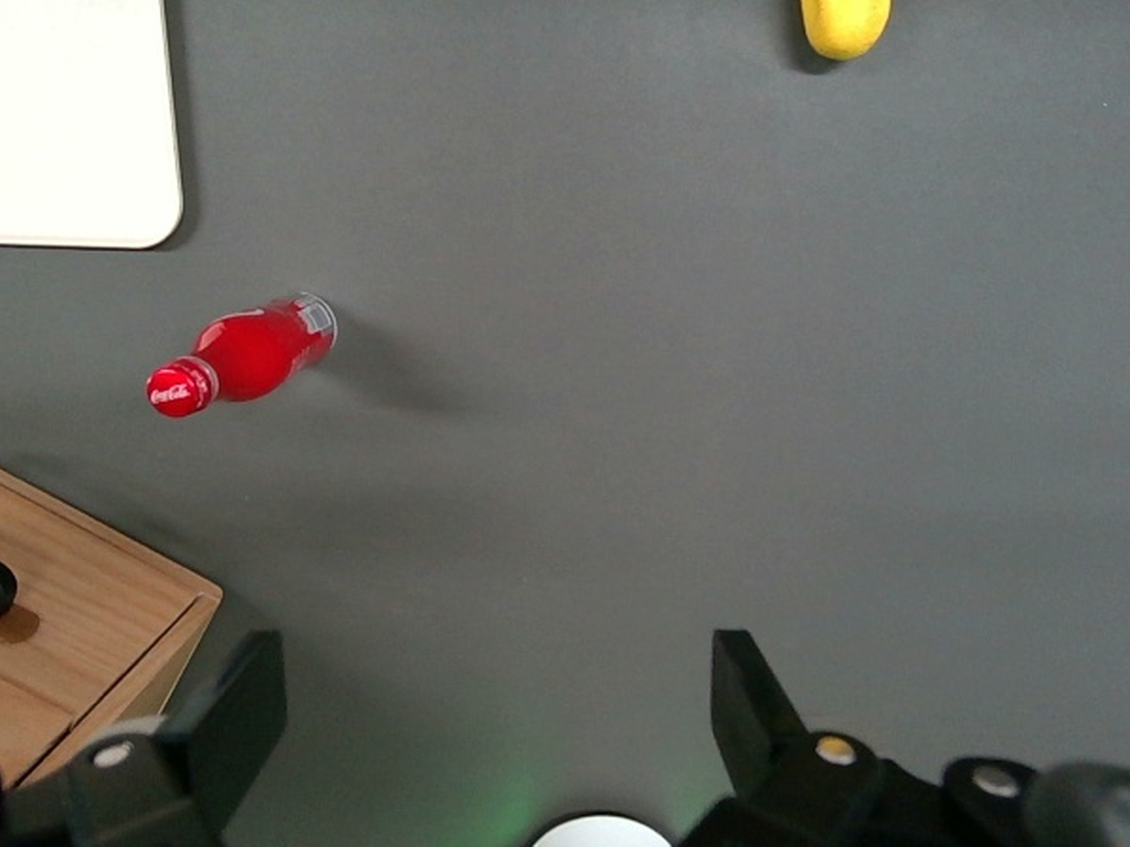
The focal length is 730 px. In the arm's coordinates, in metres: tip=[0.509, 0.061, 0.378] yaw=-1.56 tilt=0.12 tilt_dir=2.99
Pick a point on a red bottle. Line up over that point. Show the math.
Red bottle: pixel (248, 351)
Where the gripper would land: (533, 337)
Error right in the picture ≈ -0.157 m
Error up in the picture ≈ 0.016 m
Picture right, in the arm's axes = (cos(yaw), sin(yaw)) = (cos(-1.56), sin(-1.56)) = (0.011, -1.000)
Picture up, in the arm's axes = (-sin(yaw), cos(yaw)) = (1.000, 0.011)
Move = error right × picture right + error up × picture up = -0.157 × (0.011, -1.000) + 0.016 × (1.000, 0.011) = (0.014, 0.157) m
Target = tip + move = (0.509, 0.061) + (0.014, 0.157) = (0.523, 0.218) m
Length of the move = √(0.014² + 0.157²) = 0.158 m
Lined up before moving (within 0.02 m)? 0.158 ≥ 0.02, so no
